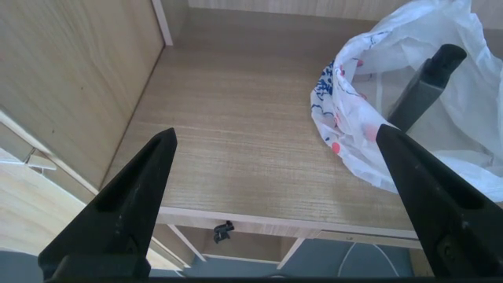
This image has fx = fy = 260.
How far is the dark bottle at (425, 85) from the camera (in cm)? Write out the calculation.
True size ≈ 3.8 cm
Opposite edges: (413, 77), (439, 95)
Size in pixels = sqrt((439 - 413)^2 + (95 - 77)^2) = 32 px
Depth = focal length * true size / size in pixels = 260 * 3.8 / 32 = 30.9 cm
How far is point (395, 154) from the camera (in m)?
0.112
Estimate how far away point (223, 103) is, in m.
0.412
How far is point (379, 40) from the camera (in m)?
0.407
